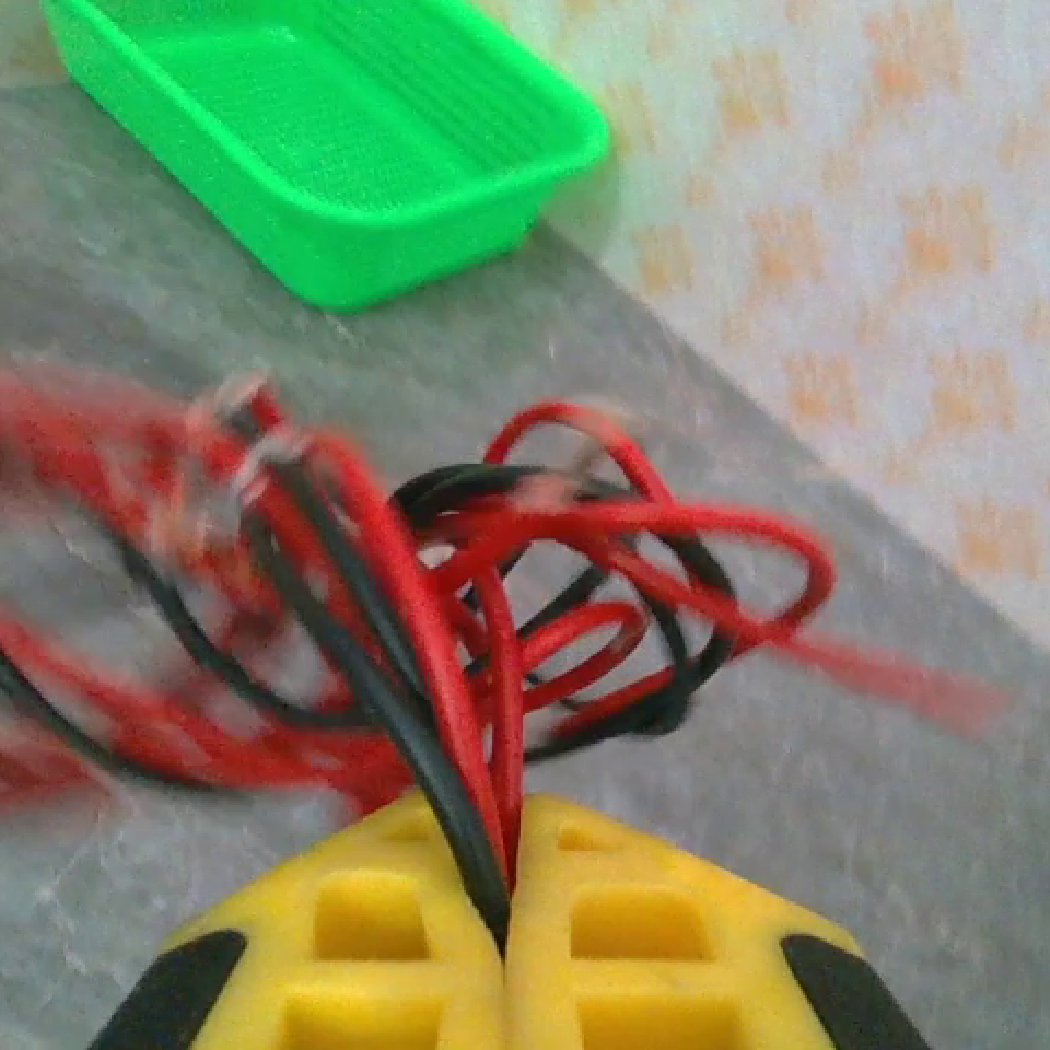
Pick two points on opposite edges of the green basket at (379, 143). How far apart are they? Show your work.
Physical size ≈ 28.5 cm
Edge pixels: (154, 155), (604, 155)
Apparent size = 604 - 154 = 450 px
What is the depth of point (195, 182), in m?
0.522
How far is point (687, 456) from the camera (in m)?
0.541
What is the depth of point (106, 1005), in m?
0.292
